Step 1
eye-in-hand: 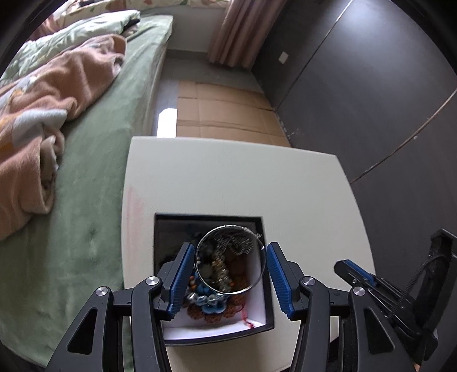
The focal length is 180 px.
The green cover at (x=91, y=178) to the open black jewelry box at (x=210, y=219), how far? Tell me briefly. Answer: About 17.7 centimeters, straight-line.
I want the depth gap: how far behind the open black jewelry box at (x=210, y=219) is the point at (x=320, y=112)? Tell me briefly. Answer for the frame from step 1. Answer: Roughly 64.9 centimeters farther from the camera.
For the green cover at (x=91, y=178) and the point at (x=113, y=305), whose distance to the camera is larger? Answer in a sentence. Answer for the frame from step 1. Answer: It would be the green cover at (x=91, y=178).
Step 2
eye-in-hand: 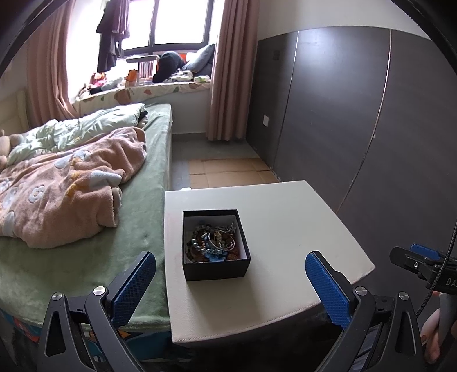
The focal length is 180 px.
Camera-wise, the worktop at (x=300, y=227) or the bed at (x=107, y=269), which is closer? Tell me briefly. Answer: Should be the bed.
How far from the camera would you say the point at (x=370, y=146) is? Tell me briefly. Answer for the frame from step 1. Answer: 55.6 centimeters or so.
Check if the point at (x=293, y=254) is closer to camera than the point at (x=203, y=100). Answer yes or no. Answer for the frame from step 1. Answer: yes
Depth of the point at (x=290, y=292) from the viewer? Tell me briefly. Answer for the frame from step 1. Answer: Maybe 6.8 centimeters.
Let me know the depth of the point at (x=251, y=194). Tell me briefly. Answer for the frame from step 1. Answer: Approximately 25.6 centimeters.
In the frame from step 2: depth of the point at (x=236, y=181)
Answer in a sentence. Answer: It's roughly 133.3 centimeters from the lens.
